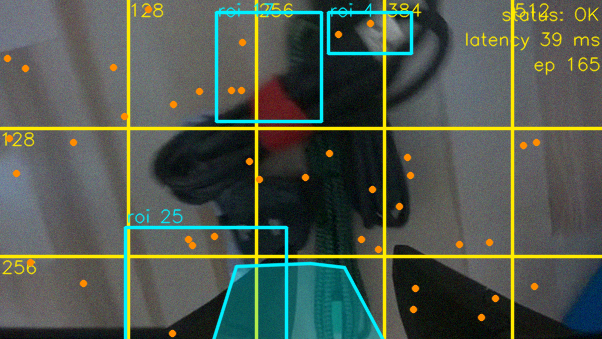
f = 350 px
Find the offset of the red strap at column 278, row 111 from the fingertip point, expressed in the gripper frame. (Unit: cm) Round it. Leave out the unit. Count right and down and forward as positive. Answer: [-2, -4, 4]
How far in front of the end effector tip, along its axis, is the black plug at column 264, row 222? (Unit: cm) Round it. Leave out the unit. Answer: 3
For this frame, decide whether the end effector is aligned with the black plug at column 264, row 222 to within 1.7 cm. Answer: nope
